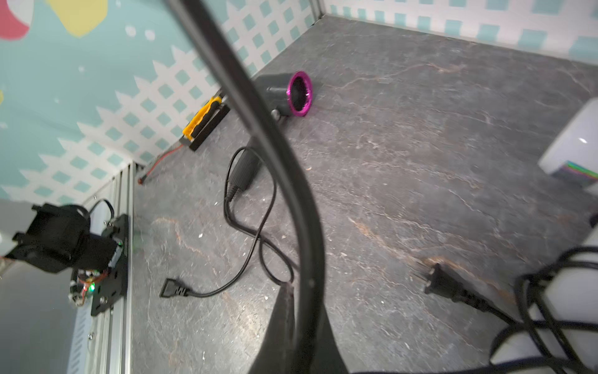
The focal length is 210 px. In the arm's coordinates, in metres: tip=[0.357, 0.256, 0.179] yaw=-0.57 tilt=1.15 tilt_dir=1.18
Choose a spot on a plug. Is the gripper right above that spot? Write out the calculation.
Plug: at (173, 289)
Where the gripper would land: (355, 330)
Error right in the image ≈ -0.267 m
Error up in the image ≈ 0.053 m
Image right, in the arm's axes = (cos(yaw), sin(yaw)) = (cos(-0.57), sin(-0.57)) = (0.842, -0.540)
Image up, in the arm's axes = (-sin(yaw), cos(yaw)) = (0.540, 0.842)
Move = error right · image right + error up · image up = -0.267 · (0.842, -0.540) + 0.053 · (0.540, 0.842) = (-0.196, 0.189) m
Goal = tip + move = (0.357, 0.256) + (-0.196, 0.189) = (0.161, 0.445) m
Length of the move = √((-0.196)² + 0.189²) = 0.272 m
Lined up (within 0.02 m)? 0.272 ≥ 0.02, so no
